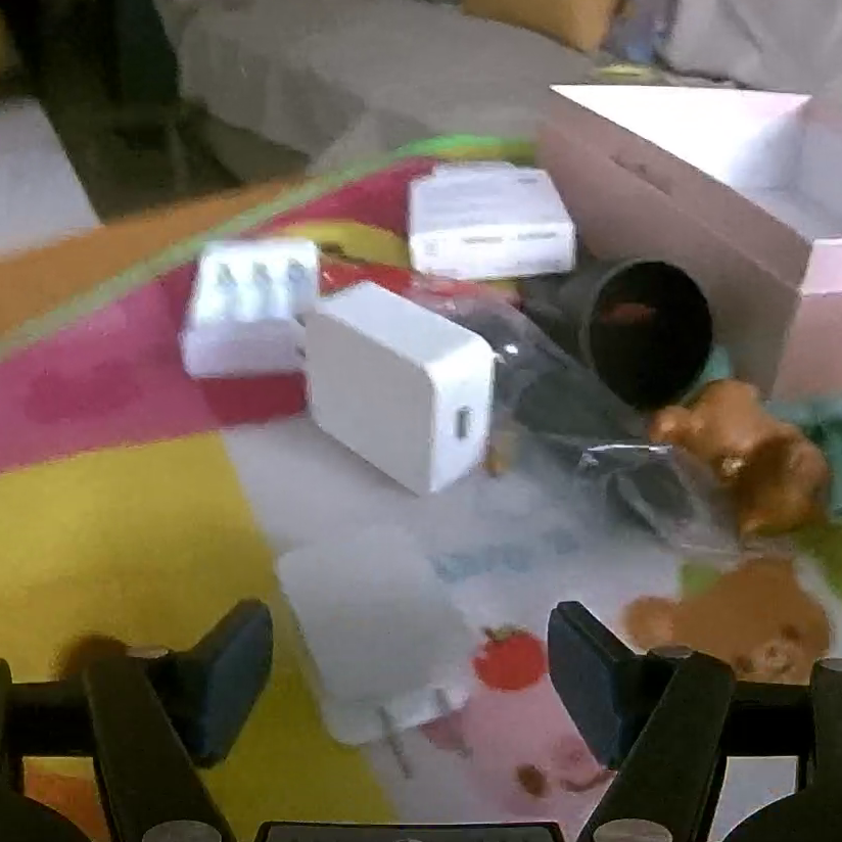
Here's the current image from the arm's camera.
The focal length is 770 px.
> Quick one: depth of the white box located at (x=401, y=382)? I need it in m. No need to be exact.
0.20 m
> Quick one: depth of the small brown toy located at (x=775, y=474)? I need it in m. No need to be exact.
0.19 m
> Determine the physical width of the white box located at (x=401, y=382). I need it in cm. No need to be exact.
6 cm
